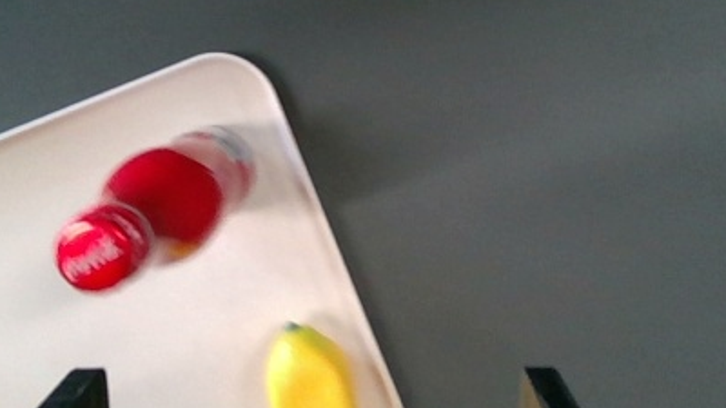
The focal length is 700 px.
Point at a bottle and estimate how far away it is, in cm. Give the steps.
Position in the image: (166, 205)
Edge pixels: (129, 159), (178, 257)
Size in the image = √((178 - 129)² + (257 - 159)²) = 110 px
Actual size ≈ 4.6 cm
Depth = focal length × actual size / size in the image = 700 × 4.6 / 110 = 29.3 cm
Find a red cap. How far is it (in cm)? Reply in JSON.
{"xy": [102, 245], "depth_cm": 23.2}
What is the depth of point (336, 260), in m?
0.406
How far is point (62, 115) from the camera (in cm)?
39.2
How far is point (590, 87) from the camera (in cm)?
40.3
